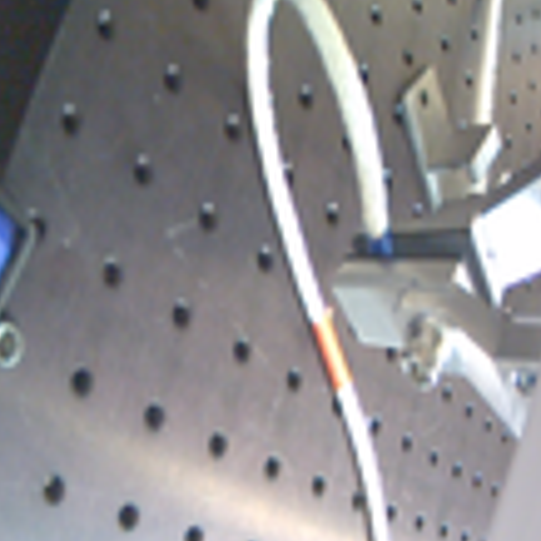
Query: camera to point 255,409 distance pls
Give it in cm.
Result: Close to 17.3 cm.
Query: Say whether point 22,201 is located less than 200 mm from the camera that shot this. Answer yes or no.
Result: Yes
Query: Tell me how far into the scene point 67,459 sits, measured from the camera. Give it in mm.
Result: That's 134 mm.
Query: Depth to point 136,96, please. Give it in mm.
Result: The depth is 148 mm.
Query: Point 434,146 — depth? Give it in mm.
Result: Estimated at 232 mm.
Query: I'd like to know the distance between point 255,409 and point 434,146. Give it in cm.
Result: Roughly 12.7 cm in a straight line.
